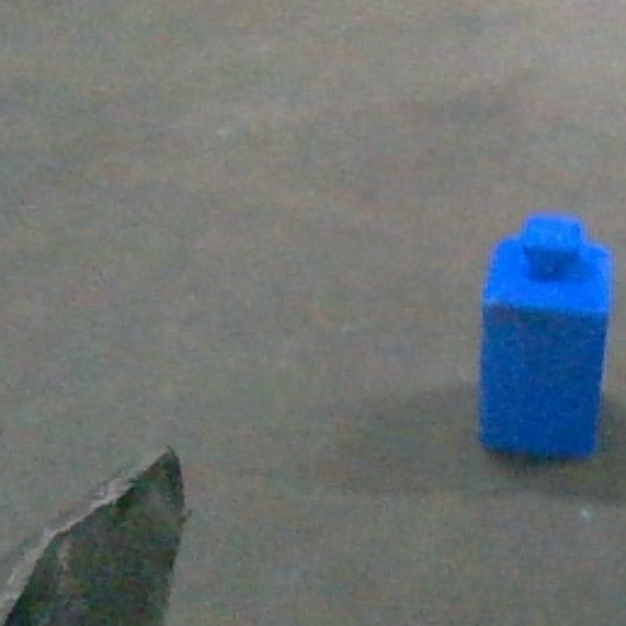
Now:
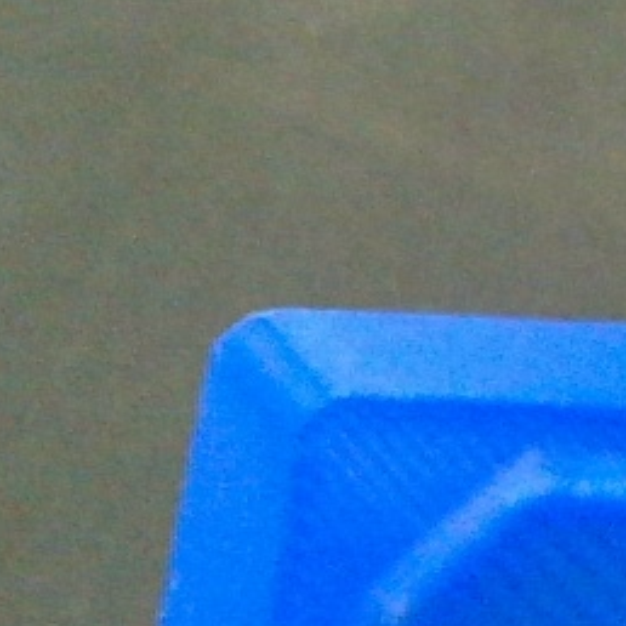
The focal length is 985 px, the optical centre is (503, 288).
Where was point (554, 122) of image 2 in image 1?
[454, 191]
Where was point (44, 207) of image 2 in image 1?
out of view
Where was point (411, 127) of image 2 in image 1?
[322, 198]
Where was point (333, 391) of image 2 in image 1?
moved
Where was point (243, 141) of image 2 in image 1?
[163, 213]
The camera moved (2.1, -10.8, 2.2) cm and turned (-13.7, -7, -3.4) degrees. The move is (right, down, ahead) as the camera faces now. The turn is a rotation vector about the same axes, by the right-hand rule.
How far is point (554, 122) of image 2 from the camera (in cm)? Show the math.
Match in image 1: (454, 191)
Lens distortion: small
Corrected for the turn = (454, 191) rotated by (13.7, 7, 3.4) degrees = (589, -57)
Parallax in y = -57 - 122 = -179 px
Pixels from centre = -57 - 288 = -345 px
Depth = (focal length * move down - pixels from centre * move ahead) / parallax = (985 * (-10.8) - (-345) * 2.2) / (-179) = (-10638 - (-759)) / (-179) = -9879 / (-179) = 55.2 cm
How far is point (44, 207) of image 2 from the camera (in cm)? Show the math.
Match in image 1: out of view, so can't triangulate
Depth: about 49.7 cm
